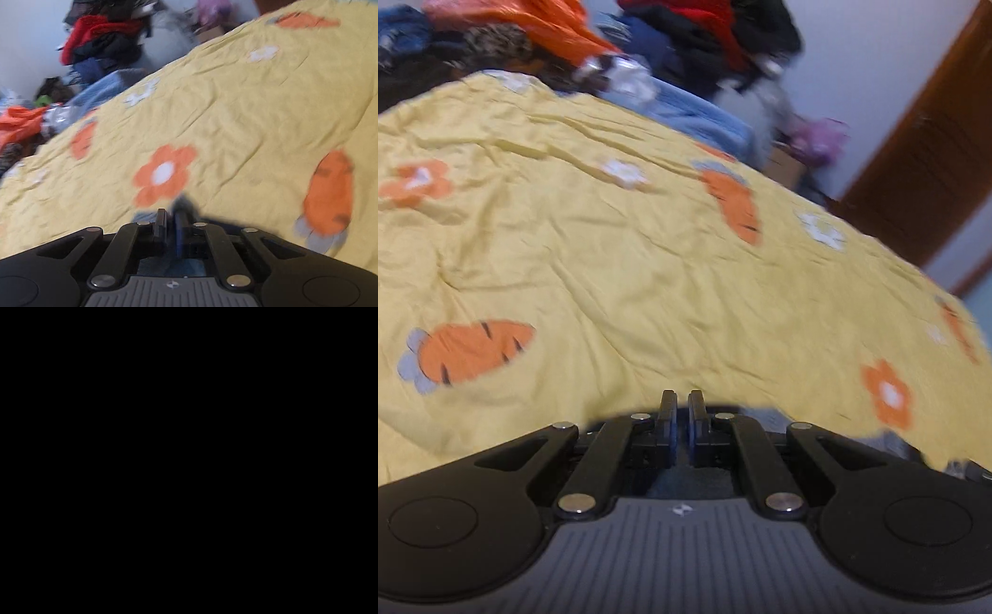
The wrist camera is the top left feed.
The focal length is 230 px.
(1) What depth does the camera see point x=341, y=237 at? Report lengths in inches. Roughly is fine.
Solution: About 5 inches from the camera.
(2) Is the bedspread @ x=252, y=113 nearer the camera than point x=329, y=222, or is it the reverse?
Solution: That's point x=329, y=222.
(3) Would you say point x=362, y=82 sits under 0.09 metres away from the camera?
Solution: no
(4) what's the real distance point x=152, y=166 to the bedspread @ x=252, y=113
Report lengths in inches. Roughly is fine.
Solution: 6 inches or so.
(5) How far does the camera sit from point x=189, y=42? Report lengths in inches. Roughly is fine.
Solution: The camera is 64 inches from point x=189, y=42.
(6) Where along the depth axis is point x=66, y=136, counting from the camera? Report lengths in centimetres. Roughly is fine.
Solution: Close to 63 centimetres.
